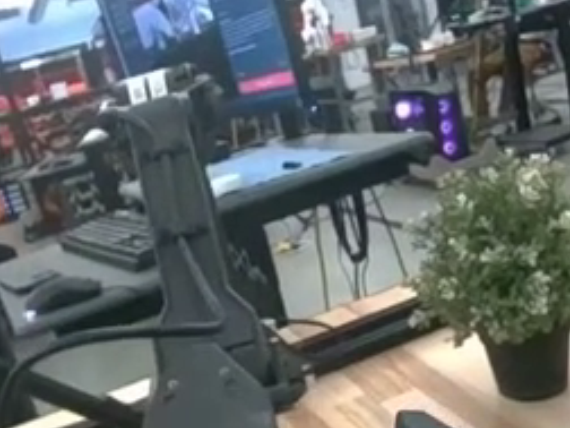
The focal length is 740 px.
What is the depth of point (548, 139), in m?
5.091
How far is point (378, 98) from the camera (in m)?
5.285
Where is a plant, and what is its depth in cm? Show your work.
Location: (525, 261)
Endpoints: (519, 157), (519, 340)
Apparent span = 340 - 157 = 183 px
Actual span ~ 15.8 cm
Depth = focal length * actual span / apparent span = 740 * 15.8 / 183 = 63.9 cm
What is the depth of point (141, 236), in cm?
136.8
